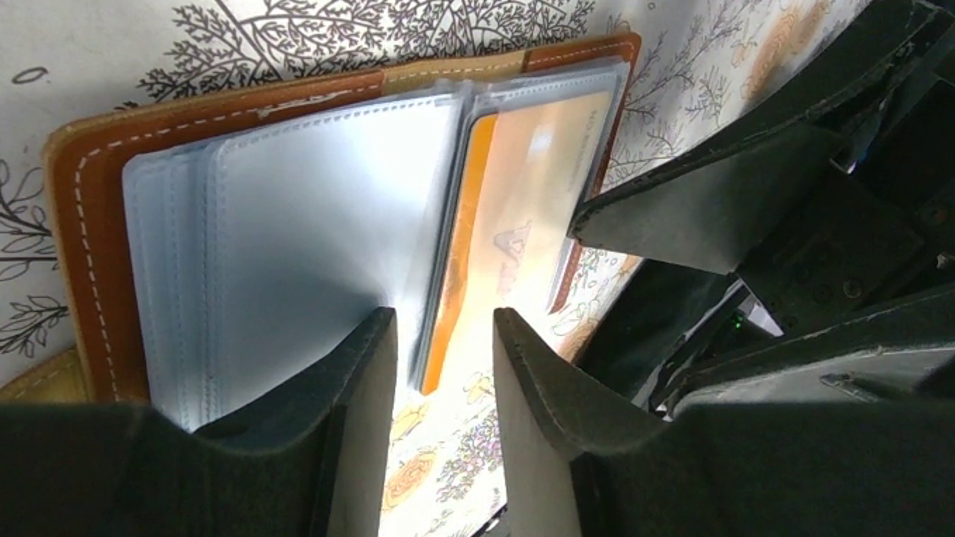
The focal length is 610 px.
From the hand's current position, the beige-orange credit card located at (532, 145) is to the right.
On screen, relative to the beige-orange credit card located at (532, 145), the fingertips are lower.
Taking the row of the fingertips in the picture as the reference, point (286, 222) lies above it.
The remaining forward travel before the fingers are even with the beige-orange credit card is 3.8 centimeters.
